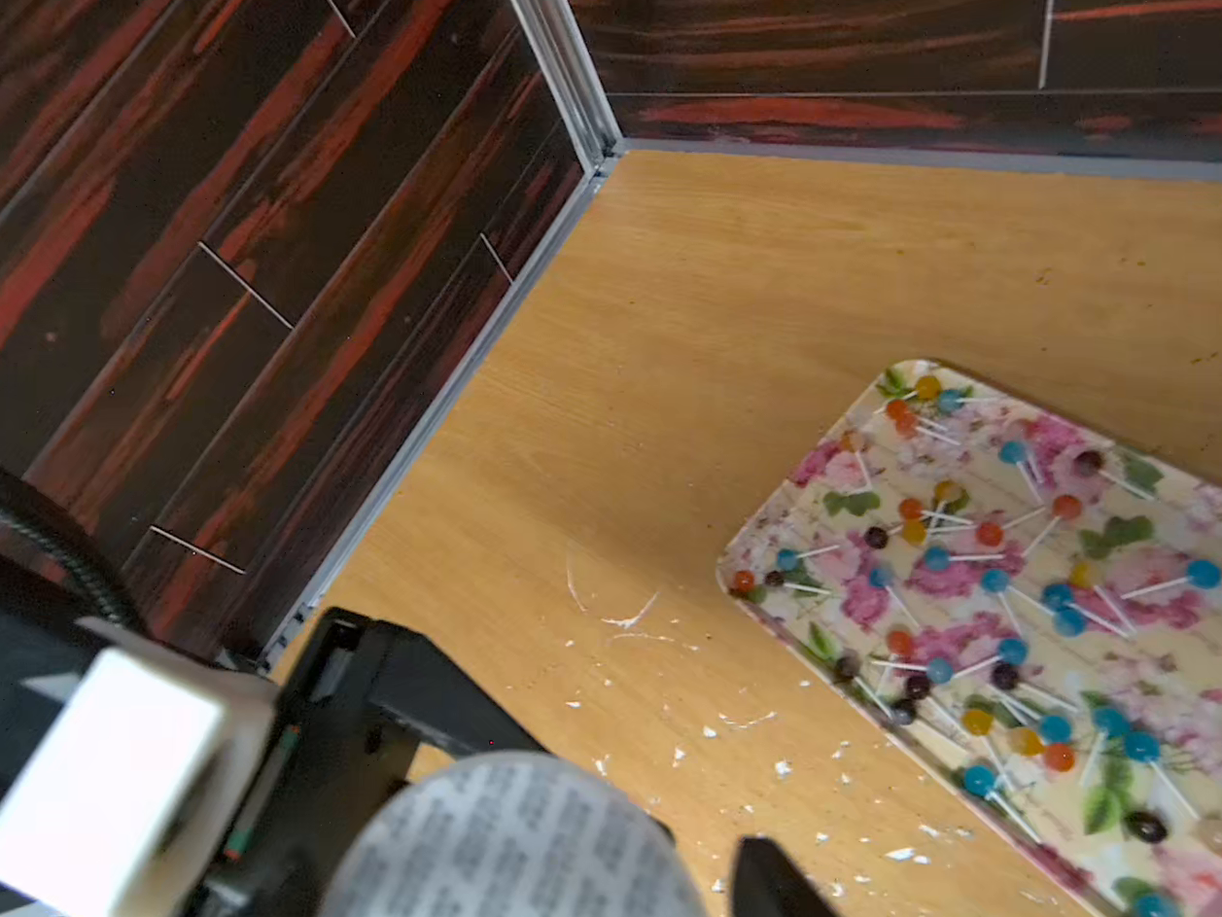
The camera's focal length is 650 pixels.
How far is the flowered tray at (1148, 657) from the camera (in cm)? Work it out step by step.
Real size ≈ 21.5 cm
Opposite edges: (953, 790), (1217, 486)
Size in pixels = √((1217 - 953)² + (790 - 486)²) = 403 px
Depth = focal length × real size / size in pixels = 650 × 21.5 / 403 = 34.7 cm
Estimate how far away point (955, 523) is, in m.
0.42
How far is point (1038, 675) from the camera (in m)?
0.37
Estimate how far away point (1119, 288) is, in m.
0.44
